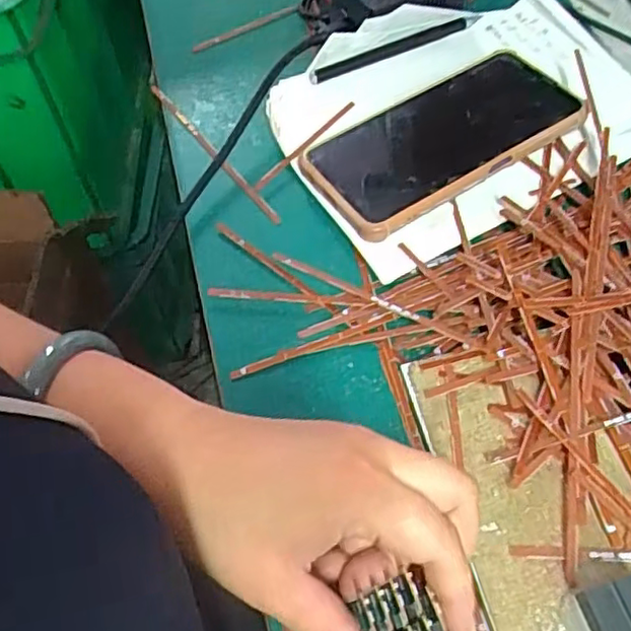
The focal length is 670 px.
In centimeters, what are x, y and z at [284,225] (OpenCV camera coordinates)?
(-1.8, -5.2, 39.3)

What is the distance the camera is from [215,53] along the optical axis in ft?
1.56

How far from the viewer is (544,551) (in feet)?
0.92

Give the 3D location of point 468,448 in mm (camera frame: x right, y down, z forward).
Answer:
(69, 60, 304)

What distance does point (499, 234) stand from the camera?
369 millimetres

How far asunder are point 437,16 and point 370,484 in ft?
1.10

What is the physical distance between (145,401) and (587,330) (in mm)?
205

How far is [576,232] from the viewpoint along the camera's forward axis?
363 mm

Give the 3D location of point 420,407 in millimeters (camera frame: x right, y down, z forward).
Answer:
(49, 43, 317)

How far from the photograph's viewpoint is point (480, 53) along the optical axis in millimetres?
443

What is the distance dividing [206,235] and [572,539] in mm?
245

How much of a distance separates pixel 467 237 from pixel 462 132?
6.7 centimetres

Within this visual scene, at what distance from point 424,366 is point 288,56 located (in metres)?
0.23

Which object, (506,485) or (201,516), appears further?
(506,485)

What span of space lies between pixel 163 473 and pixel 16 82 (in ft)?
1.73

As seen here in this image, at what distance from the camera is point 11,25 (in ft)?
1.95

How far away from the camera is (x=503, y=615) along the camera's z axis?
0.27 meters

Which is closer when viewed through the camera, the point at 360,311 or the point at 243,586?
the point at 243,586

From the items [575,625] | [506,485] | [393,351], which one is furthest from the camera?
[393,351]

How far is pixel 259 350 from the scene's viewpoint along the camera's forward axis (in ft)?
1.13

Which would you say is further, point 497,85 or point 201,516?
point 497,85

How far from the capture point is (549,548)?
280 millimetres

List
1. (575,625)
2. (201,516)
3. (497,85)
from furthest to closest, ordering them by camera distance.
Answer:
(497,85) → (575,625) → (201,516)
